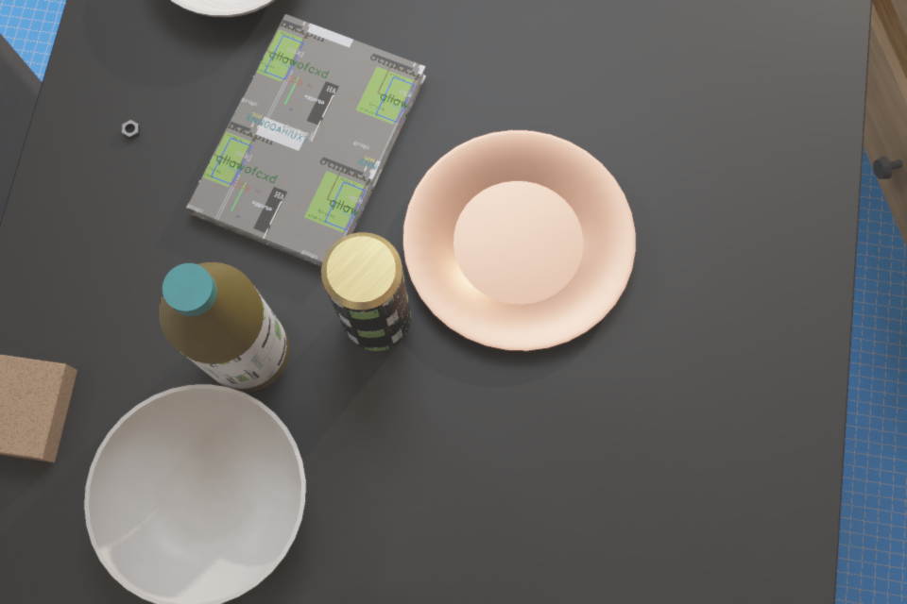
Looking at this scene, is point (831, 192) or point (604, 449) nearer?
point (604, 449)

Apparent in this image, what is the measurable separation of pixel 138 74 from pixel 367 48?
0.194 metres

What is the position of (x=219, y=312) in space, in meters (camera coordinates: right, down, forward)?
(-0.146, 0.007, 0.628)

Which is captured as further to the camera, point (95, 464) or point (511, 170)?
point (511, 170)

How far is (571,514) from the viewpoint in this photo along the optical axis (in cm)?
74.5

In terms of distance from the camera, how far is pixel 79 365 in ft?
2.545

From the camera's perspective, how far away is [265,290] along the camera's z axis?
31.13 inches

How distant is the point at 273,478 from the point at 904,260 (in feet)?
3.838

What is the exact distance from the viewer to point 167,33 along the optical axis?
2.789ft

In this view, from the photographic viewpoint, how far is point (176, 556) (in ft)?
2.396

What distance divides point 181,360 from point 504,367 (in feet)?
0.819

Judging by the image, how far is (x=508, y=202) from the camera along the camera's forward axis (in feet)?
2.640

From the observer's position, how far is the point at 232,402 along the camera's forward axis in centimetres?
73.6

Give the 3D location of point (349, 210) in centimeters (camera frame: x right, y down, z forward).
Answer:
(-8.2, -7.2, 79.0)

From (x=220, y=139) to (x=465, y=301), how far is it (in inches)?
9.65

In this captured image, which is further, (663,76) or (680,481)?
(663,76)

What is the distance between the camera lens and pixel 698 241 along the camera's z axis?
0.800m
